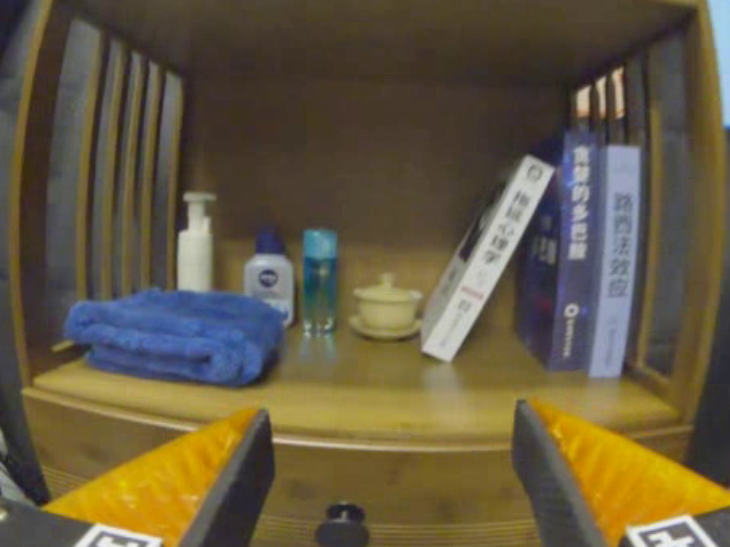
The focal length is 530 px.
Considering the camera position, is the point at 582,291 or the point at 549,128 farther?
the point at 549,128

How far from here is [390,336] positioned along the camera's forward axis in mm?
605

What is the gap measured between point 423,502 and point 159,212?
1.684 ft

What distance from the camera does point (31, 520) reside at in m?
0.073

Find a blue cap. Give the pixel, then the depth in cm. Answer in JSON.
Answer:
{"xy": [268, 246], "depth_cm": 64.6}

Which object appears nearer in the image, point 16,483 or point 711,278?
point 711,278

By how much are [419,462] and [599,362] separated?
0.220 metres

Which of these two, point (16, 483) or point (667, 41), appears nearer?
point (667, 41)

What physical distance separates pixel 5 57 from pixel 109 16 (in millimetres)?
488

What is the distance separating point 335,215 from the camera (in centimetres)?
70.2

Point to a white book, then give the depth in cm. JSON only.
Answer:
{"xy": [486, 258], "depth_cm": 51.9}

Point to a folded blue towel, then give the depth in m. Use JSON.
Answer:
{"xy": [178, 336], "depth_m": 0.433}

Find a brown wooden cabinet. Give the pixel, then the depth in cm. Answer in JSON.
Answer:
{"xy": [369, 255], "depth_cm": 70.6}

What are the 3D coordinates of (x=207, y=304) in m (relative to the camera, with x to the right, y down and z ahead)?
(-0.155, 0.037, 0.508)

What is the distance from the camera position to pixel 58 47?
1.231ft

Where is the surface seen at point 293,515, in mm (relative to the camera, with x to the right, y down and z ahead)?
(-58, 217, 368)

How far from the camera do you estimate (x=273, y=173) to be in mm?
699

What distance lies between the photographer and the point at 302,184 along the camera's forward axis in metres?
0.699

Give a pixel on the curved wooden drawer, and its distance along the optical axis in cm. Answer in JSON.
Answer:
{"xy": [417, 489], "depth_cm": 36.0}

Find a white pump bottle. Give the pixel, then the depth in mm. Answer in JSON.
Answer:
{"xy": [196, 242], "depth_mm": 631}

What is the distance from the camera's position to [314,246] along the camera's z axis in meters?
0.615

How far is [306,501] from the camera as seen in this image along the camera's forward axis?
0.365 meters

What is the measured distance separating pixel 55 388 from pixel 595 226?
0.520 metres
